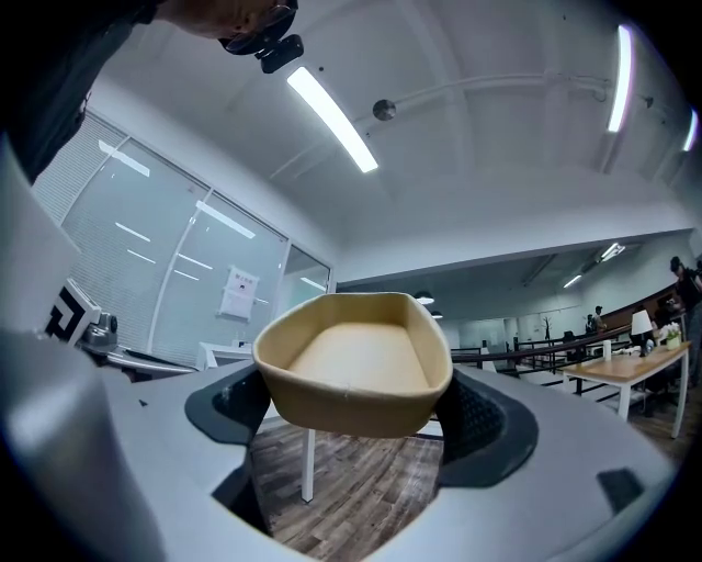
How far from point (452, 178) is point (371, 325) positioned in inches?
125.70

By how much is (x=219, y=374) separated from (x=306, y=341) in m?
0.077

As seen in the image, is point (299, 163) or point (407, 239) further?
point (407, 239)

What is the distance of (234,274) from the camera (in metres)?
1.418

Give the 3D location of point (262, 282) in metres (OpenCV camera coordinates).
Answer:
(-0.971, 0.016, 1.681)

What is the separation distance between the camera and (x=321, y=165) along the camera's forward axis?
7.285 feet

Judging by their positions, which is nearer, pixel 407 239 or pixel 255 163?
pixel 255 163

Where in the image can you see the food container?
(355,368)

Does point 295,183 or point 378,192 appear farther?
point 378,192

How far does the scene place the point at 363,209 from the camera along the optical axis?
120.79 inches

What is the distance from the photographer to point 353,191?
8.850 ft

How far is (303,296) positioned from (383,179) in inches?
89.13

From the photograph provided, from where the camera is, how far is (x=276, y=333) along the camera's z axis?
10.7 centimetres

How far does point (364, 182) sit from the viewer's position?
2513 millimetres

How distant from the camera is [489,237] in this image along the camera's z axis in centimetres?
171.1

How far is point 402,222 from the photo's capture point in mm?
2518

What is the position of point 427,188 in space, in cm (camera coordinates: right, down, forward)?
(127.7, -158.1, 247.4)

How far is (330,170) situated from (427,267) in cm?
205.1
